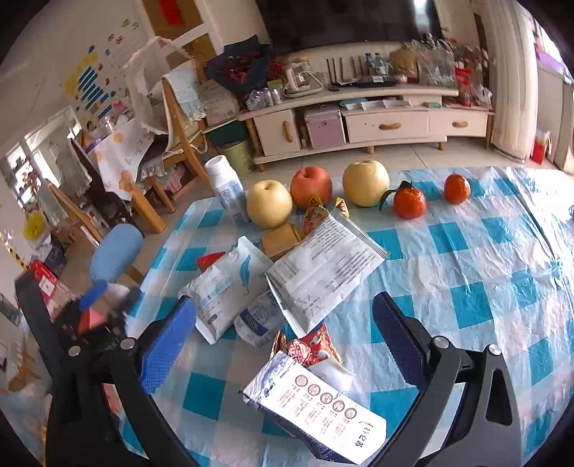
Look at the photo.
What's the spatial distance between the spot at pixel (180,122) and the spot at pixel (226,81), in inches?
about 15.0 in
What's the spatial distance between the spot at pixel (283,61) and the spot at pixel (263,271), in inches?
about 58.0 in
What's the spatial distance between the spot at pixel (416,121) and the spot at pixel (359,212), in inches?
about 46.3 in
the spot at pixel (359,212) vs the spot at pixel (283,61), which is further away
the spot at pixel (283,61)
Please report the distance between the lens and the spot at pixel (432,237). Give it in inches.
about 10.7 in
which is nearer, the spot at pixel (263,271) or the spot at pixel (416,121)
the spot at pixel (263,271)
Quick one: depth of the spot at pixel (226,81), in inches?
about 42.6 in
